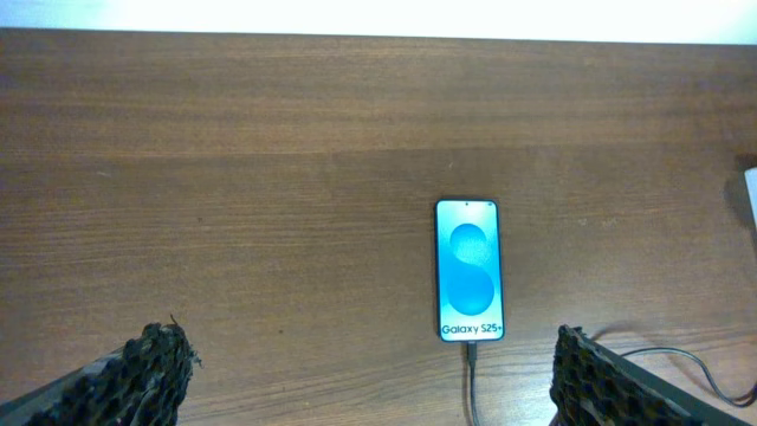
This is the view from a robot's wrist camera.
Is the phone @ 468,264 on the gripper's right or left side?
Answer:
right
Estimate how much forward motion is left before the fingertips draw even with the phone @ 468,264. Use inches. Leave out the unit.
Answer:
11.6
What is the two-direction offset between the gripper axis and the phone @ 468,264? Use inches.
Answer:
right: 4.0 and down: 6.7
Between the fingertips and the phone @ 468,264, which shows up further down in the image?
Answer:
the fingertips
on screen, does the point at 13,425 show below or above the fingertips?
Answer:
below
